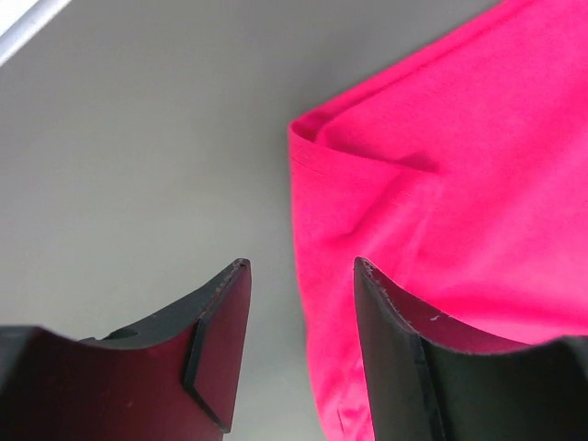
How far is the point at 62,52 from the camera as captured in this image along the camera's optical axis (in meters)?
0.179

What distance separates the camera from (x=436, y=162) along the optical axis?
0.624 ft

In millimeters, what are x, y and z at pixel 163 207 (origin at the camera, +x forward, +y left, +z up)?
(199, 75, 8)

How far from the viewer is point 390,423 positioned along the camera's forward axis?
0.290 feet

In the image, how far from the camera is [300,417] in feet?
0.784

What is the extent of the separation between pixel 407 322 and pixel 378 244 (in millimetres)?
109

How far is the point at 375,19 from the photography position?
0.172 m

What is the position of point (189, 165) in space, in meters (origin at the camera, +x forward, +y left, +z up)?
(0.192, 0.058, 0.030)

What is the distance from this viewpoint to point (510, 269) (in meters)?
0.207

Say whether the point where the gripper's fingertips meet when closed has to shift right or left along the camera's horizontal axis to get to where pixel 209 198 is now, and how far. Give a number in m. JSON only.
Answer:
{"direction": "left", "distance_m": 0.050}

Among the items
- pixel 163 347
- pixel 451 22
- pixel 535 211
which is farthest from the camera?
pixel 535 211

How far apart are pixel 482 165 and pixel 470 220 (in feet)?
0.101

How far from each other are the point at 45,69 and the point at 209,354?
180 millimetres

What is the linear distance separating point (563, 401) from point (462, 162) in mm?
174

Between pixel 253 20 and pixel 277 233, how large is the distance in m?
0.109

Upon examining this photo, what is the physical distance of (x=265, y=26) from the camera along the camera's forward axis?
0.569ft

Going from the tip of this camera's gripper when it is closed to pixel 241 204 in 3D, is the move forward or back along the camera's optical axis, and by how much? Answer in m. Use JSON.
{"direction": "forward", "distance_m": 0.049}

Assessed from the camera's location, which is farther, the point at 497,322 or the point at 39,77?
the point at 497,322

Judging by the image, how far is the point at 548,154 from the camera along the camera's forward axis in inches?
7.44

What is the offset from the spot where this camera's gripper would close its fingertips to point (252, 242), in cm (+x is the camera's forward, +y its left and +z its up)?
(5.5, 2.7, 0.7)

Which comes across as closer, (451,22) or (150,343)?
(150,343)

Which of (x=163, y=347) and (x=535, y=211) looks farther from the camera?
(x=535, y=211)

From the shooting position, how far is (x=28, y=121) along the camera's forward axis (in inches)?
7.38

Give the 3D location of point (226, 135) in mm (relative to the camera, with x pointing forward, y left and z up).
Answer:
(188, 38, 45)

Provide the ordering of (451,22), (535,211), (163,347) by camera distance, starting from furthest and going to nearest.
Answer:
(535,211)
(451,22)
(163,347)

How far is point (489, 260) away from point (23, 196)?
266mm

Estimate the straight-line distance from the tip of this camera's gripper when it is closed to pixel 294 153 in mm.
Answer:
60
